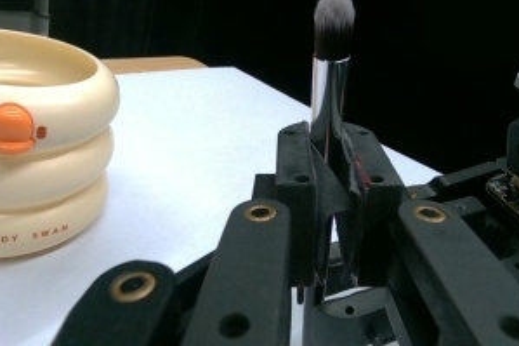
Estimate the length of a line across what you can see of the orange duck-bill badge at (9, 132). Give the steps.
Real size ≈ 2.2 cm
Edge pixels: (9, 103), (9, 153)
Apparent size = 153 - 103 = 50 px
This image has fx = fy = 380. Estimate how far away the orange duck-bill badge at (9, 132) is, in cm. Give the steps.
Distance = focal length * real size / apparent size = 380 * 2.2 / 50 = 16.7 cm
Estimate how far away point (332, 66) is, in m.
0.089
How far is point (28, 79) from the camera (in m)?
0.232
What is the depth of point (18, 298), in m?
0.184
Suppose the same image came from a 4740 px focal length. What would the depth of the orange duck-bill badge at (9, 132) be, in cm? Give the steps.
Distance = focal length * real size / apparent size = 4740 * 2.2 / 50 = 208.6 cm
